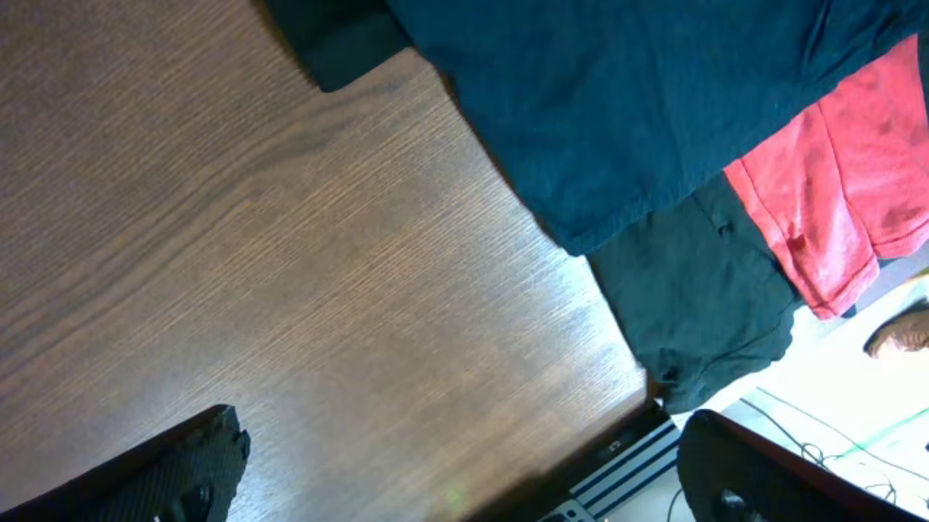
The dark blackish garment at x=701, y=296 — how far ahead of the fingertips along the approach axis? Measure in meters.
Roughly 0.228 m ahead of the tips.
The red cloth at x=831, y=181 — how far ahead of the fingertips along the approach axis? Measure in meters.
Roughly 0.239 m ahead of the tips.
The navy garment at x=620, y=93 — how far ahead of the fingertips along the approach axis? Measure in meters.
Roughly 0.203 m ahead of the tips.
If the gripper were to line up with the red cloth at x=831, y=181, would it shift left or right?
Right, I think.
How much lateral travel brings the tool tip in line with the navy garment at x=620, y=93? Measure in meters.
Should be 0.087 m to the right.
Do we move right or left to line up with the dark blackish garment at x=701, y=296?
Right, that's it.
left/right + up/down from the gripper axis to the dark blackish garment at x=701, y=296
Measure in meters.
You'd move 0.173 m to the right and 0.094 m down.
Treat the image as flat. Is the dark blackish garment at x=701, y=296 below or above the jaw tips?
In the image, the dark blackish garment at x=701, y=296 is above the jaw tips.
